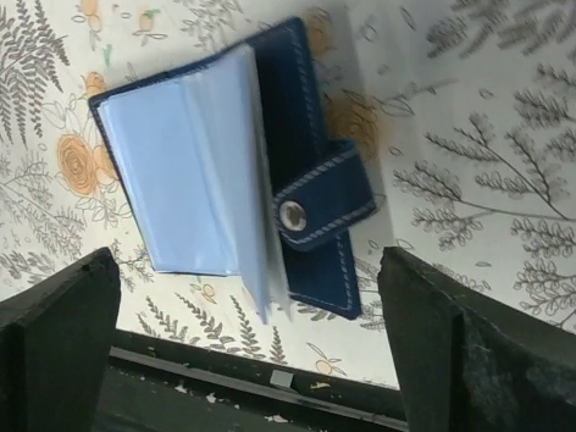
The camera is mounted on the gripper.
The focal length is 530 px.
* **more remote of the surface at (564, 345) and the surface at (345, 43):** surface at (345, 43)
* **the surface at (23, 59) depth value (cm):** 31.0
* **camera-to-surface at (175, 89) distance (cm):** 23.4
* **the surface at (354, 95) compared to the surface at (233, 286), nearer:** surface at (354, 95)
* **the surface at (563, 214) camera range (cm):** 17.3
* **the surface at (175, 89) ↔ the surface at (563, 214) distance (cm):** 16.2
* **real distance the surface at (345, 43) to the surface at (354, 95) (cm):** 1.9
